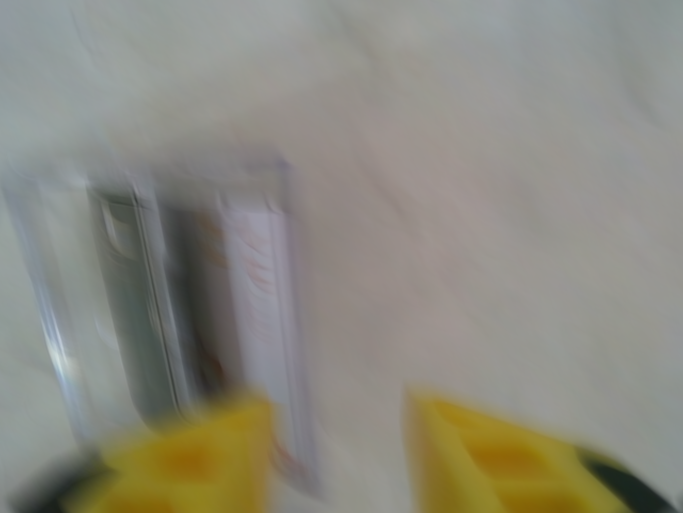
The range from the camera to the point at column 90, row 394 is 6.3 in.
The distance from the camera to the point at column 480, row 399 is 8.6 in.
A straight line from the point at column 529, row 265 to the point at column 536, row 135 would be 2.4 in long.
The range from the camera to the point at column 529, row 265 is 8.1 in.
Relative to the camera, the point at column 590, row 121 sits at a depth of 7.7 in.
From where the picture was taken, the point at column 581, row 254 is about 8.4 in away.
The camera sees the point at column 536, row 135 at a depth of 7.5 in.
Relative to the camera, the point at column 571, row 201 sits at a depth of 8.0 in.
